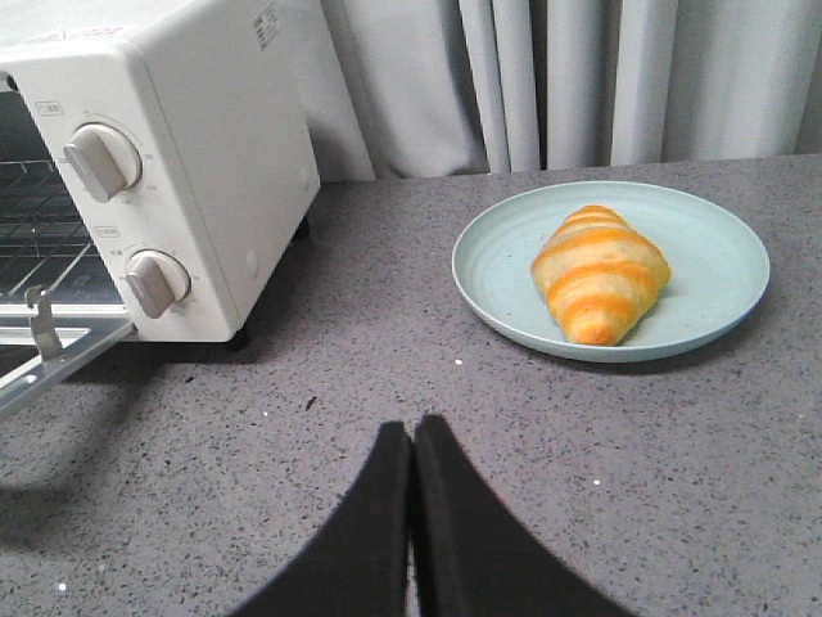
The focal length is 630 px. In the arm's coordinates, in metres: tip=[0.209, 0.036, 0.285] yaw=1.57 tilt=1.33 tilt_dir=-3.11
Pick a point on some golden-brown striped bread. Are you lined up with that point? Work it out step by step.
Golden-brown striped bread: at (600, 273)
Where the gripper would land if lowered vertically: below the picture
Error right in the picture ~ 0.098 m
Error up in the picture ~ 0.238 m
Picture right, in the arm's axes = (cos(yaw), sin(yaw)) = (cos(1.57), sin(1.57)) = (0.001, 1.000)
Picture up, in the arm's axes = (-sin(yaw), cos(yaw)) = (-1.000, 0.001)
Move = error right * picture right + error up * picture up = 0.098 * (0.001, 1.000) + 0.238 * (-1.000, 0.001) = (-0.238, 0.098) m
New position = tip + move = (0.209, 0.036) + (-0.238, 0.098) = (-0.029, 0.134) m
Distance to move = sqrt((-0.238)**2 + 0.098**2) = 0.257 m
Lined up (within 0.02 m)? 0.257 >= 0.02, so no
